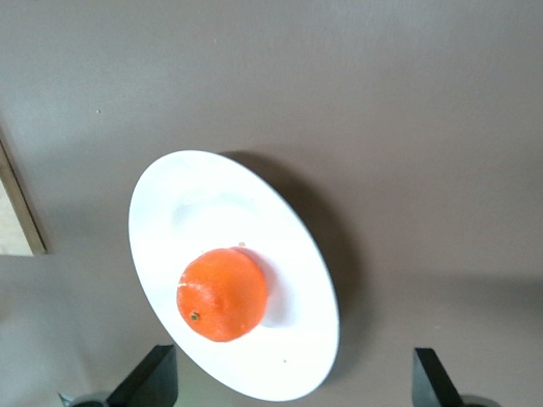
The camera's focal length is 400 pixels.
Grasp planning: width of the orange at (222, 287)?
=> About 0.066 metres.
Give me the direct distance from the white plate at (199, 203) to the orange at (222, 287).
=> Around 0.079 metres, point to point.
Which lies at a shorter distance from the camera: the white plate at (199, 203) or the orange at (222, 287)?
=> The orange is nearer the lens.
